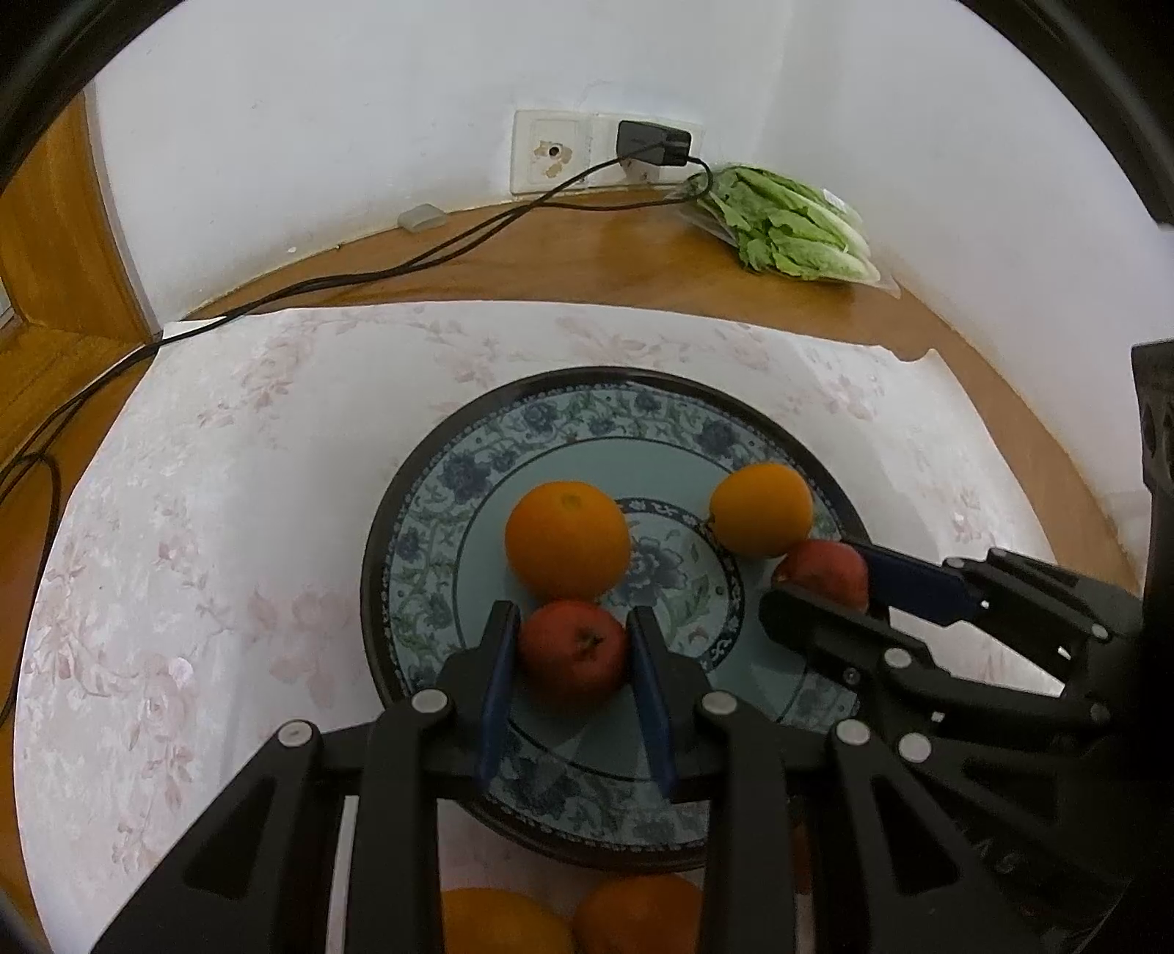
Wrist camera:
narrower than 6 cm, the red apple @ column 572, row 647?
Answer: yes
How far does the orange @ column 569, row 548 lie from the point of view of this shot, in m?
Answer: 0.12 m
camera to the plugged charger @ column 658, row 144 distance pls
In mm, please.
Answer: 303 mm
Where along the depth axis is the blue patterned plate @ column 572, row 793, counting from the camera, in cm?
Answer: 10 cm
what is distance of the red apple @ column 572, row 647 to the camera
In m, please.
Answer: 0.10 m
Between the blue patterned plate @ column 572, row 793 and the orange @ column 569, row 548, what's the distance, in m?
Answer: 0.07 m
